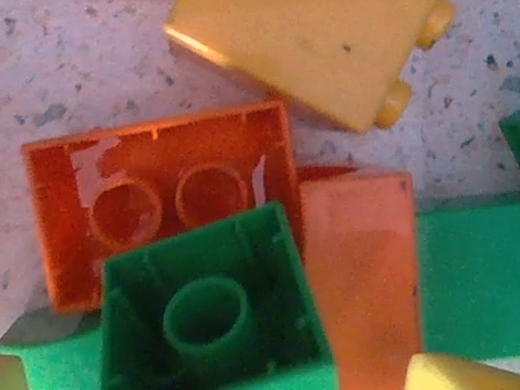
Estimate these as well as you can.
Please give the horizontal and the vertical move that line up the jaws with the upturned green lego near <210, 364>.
left 1 mm; up 11 mm

